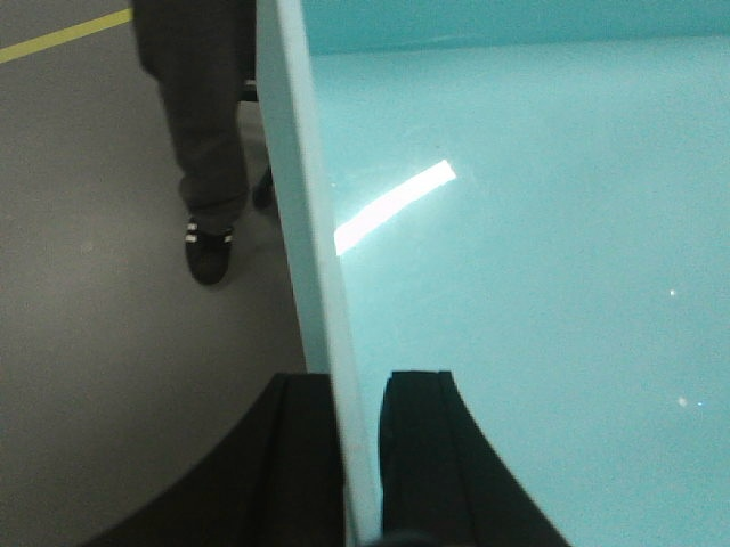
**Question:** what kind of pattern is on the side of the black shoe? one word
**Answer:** stripes

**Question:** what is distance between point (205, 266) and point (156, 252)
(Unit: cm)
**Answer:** 14.0 centimeters

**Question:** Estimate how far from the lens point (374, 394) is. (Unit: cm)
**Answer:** 21.4 centimeters

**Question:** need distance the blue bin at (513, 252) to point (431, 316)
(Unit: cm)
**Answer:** 4.0 centimeters

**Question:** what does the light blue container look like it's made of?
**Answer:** smooth, glossy plastic

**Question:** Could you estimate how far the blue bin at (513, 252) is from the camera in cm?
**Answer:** 21.9 centimeters

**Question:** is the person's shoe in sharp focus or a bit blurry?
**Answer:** It's a bit blurry.

